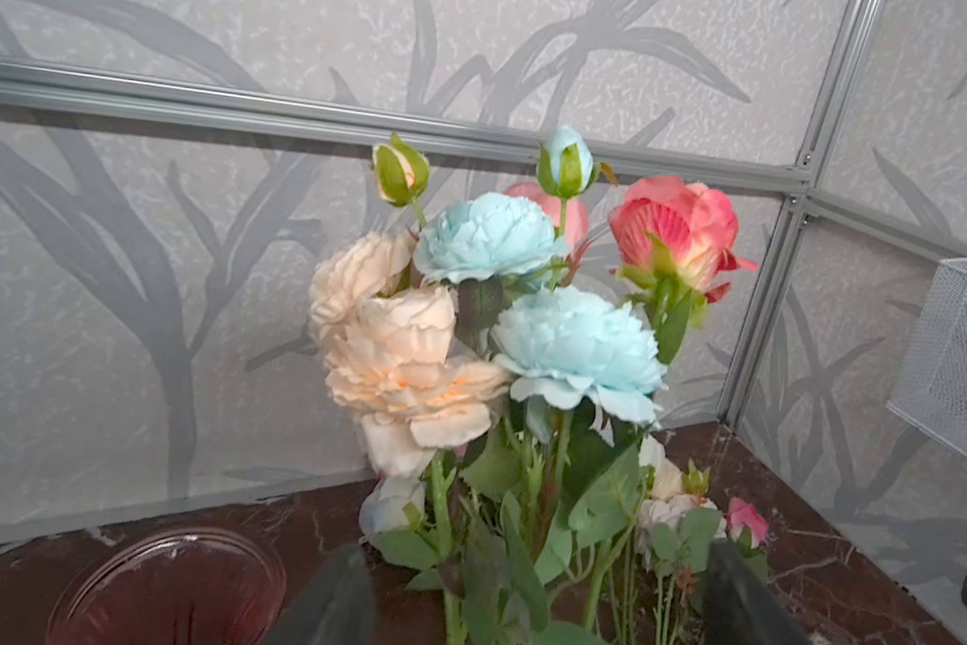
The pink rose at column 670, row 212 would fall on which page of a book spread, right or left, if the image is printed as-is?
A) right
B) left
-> A
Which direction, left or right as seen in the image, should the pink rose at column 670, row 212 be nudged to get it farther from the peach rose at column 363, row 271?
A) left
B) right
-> B
